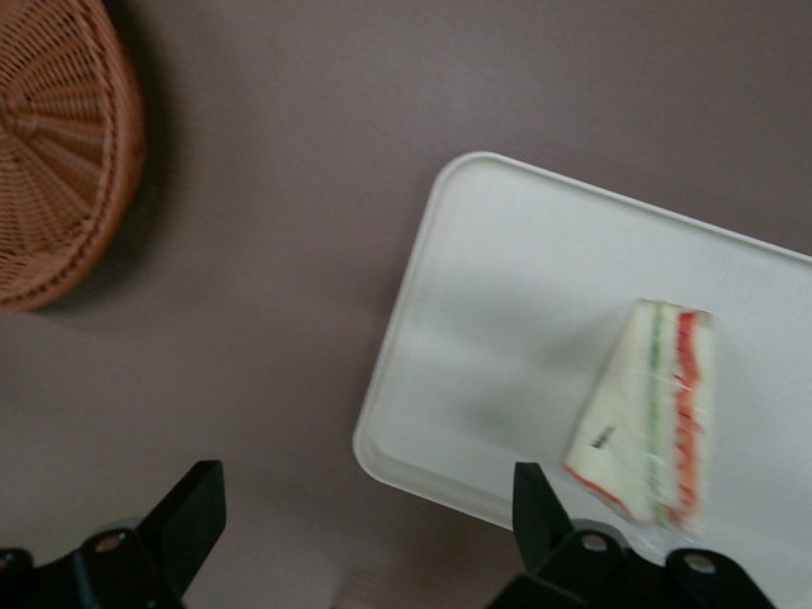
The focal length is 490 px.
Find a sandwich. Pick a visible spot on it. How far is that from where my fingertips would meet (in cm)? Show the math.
Where the fingertips would meet: at (372, 468), depth: about 16.3 cm
Sandwich: at (647, 411), depth: about 31.3 cm
Ahead = object depth - fingertip depth = 31.3 - 16.3 = 15.0 cm
Right of the fingertips: about 16.4 cm
Down from the fingertips: about 1.2 cm
Straight-line distance = sqrt(ahead^2 + right^2 + down^2) = sqrt(15.0^2 + 16.4^2 + 1.2^2) = 22.3 cm
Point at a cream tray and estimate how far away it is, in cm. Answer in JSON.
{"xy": [509, 316], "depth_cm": 35.9}
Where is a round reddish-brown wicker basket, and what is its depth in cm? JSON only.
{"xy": [50, 154], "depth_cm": 37.4}
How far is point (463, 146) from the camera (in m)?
0.34
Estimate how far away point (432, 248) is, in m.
0.35
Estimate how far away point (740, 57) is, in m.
0.30
